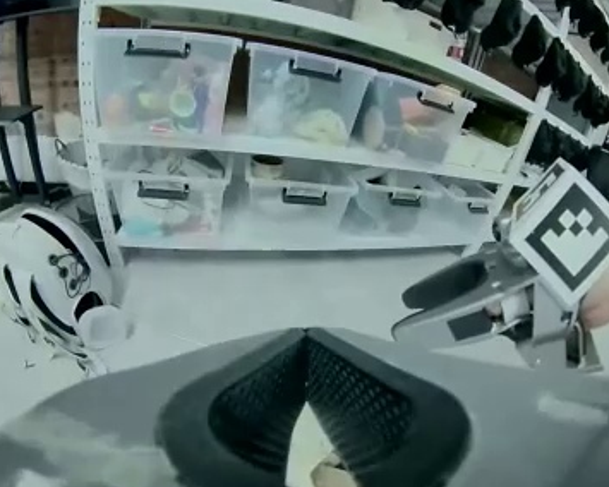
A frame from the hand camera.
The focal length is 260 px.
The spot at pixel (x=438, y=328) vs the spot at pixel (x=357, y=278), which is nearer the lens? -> the spot at pixel (x=438, y=328)
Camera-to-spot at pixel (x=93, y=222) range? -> 1009mm
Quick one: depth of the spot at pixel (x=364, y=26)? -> 617mm
